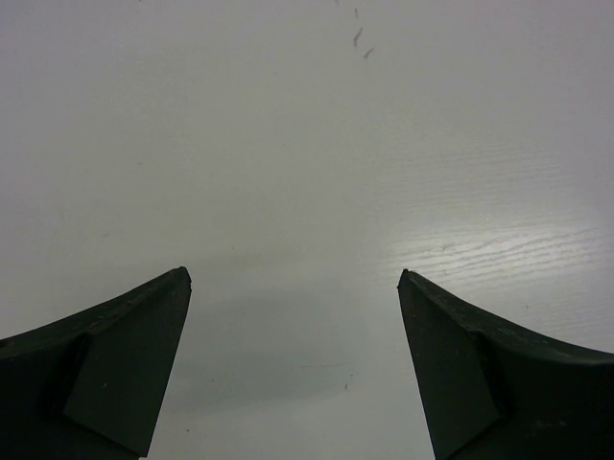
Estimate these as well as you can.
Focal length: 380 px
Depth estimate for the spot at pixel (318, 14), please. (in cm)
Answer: 30.9 cm.
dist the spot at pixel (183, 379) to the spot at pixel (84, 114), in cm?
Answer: 23.4 cm.
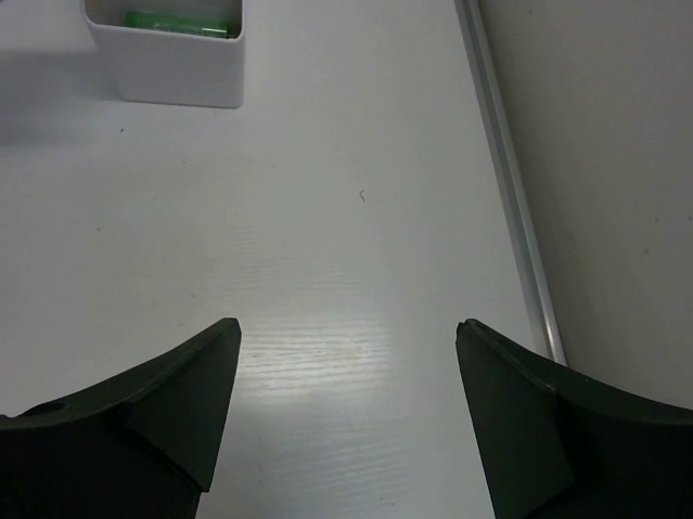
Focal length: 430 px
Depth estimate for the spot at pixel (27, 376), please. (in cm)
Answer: 25.2 cm.
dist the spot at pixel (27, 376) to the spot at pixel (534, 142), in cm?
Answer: 44.1 cm.
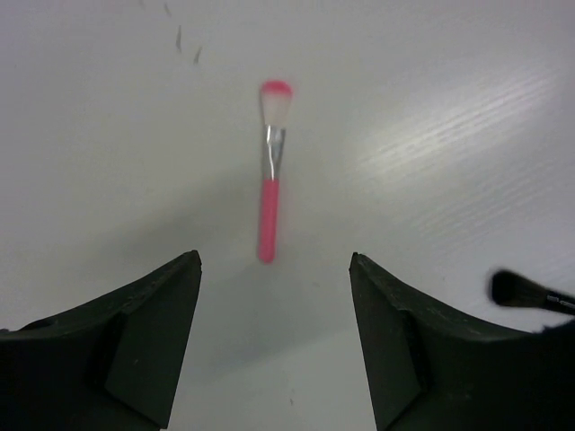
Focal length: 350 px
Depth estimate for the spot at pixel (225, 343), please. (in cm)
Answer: 26.3 cm.
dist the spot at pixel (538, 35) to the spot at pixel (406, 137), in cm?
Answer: 10.0 cm.
